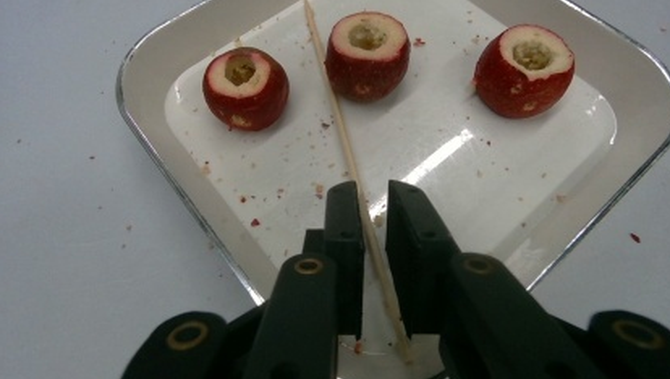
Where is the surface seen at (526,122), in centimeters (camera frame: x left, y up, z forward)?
(-7.1, 2.5, 12.9)

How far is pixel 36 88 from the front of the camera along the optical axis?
0.147m

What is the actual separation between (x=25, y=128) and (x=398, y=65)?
5.81 inches

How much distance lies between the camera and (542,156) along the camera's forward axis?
4.85 inches

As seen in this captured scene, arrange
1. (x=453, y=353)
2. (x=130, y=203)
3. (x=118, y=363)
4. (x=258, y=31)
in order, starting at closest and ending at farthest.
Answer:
(x=453, y=353) → (x=118, y=363) → (x=130, y=203) → (x=258, y=31)

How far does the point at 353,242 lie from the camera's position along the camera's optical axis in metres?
0.072

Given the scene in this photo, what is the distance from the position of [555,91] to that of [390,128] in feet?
0.182

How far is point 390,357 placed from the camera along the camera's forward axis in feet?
0.323

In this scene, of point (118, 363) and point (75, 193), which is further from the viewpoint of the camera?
point (75, 193)

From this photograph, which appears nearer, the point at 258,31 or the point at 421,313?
the point at 421,313

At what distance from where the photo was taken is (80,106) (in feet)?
0.468

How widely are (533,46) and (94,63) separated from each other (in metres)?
0.175

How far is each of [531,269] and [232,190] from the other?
0.322 ft

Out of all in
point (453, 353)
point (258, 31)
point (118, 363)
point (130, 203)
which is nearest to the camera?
point (453, 353)

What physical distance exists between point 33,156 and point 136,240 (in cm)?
5.9

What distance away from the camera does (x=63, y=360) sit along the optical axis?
105 millimetres

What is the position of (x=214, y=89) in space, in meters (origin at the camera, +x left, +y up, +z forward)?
(0.040, 0.033, 0.117)

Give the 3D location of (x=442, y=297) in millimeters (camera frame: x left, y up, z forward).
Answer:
(-21, -21, 69)

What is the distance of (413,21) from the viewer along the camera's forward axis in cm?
15.0

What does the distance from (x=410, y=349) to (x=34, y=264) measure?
125mm

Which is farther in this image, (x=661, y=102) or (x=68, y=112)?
(x=68, y=112)

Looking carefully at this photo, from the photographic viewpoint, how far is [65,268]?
0.117 metres

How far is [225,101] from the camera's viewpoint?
0.383 feet
